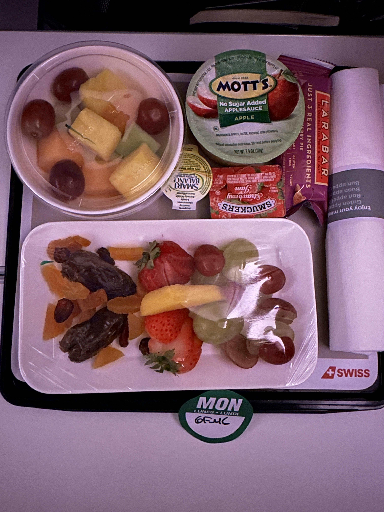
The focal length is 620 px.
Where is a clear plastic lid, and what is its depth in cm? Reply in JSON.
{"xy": [96, 130], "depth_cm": 38.6}
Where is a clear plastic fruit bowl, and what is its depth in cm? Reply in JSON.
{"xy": [66, 114], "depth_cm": 39.5}
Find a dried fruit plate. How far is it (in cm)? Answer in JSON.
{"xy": [131, 366], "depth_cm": 40.8}
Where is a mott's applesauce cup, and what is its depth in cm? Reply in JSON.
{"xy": [244, 107], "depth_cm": 39.6}
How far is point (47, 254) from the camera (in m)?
0.410
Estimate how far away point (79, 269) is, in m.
0.403
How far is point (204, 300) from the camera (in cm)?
39.9
